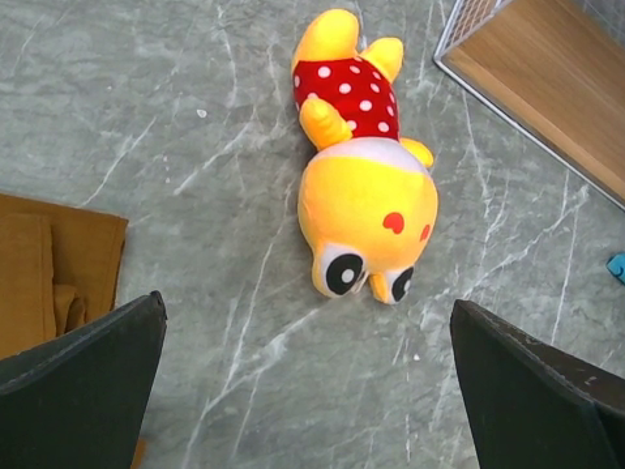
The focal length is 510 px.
1. Find the real distance, not the image one, between the surface at [16, 129] and the surface at [322, 119].
7.7 inches
2. What's the extra depth of the surface at [446, 457] beyond the surface at [78, 263]?
4.3 inches
3. quick q: the surface at [322, 119] farther from cam than the surface at [617, 94]?
no
4. Let me know the depth of the surface at [16, 129].
13.0 inches
5. If I drew a straight line from the surface at [617, 94] to the surface at [446, 457], how long would it be?
17.9 inches
